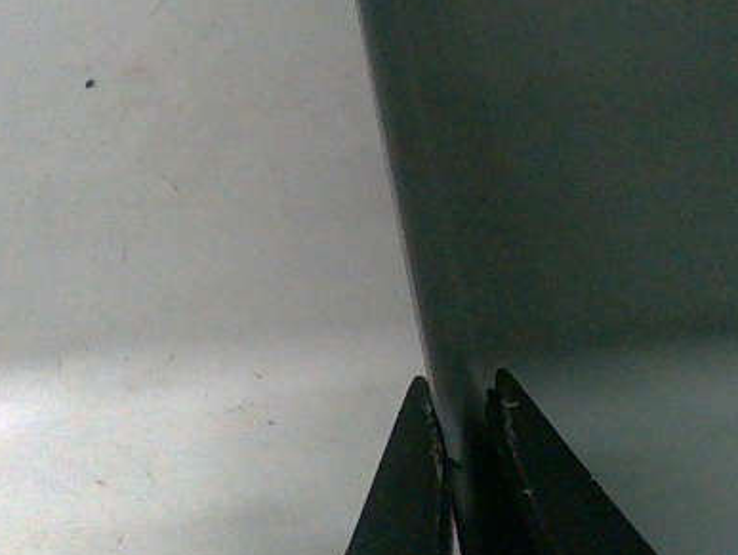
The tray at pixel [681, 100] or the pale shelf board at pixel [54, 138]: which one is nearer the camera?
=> The tray
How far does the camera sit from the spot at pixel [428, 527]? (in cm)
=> Approx. 7.3 centimeters
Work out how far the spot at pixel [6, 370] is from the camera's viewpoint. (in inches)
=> Approx. 5.9 inches
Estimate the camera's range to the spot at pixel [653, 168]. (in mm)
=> Approx. 124 millimeters
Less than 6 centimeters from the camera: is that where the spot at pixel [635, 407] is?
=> No
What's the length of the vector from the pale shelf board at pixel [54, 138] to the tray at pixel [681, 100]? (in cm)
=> Approx. 13.4 centimeters
